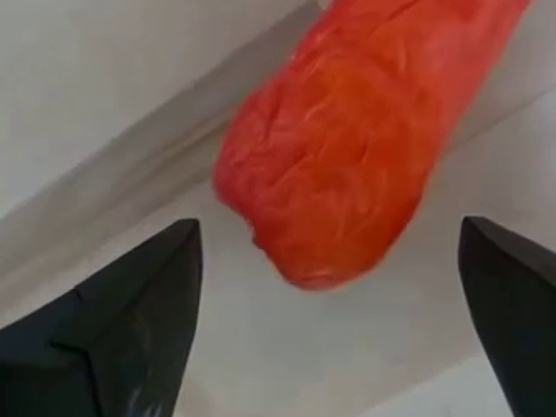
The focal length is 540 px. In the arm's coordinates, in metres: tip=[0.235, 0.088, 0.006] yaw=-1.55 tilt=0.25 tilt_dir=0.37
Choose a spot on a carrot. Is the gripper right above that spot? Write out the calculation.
Carrot: pixel (342, 130)
Spot straight below the gripper: (333, 244)
Error right in the image ≈ 0.001 m
Error up in the image ≈ 0.026 m
Image right, in the arm's axes = (cos(yaw), sin(yaw)) = (cos(-1.55), sin(-1.55)) = (0.021, -1.000)
Image up, in the arm's axes = (-sin(yaw), cos(yaw)) = (1.000, 0.021)
Move = error right × image right + error up × image up = 0.001 × (0.021, -1.000) + 0.026 × (1.000, 0.021) = (0.026, 0.000) m
Goal = tip + move = (0.235, 0.088) + (0.026, 0.000) = (0.261, 0.088) m
Distance to move = √(0.026² + 0.000²) = 0.026 m
Lined up (within 0.02 m)? 0.026 ≥ 0.02, so no
